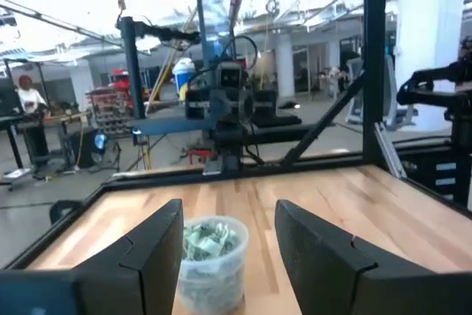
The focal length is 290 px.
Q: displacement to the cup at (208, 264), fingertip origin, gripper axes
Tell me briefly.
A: Looks like 0 in left, 5 in down and 5 in forward.
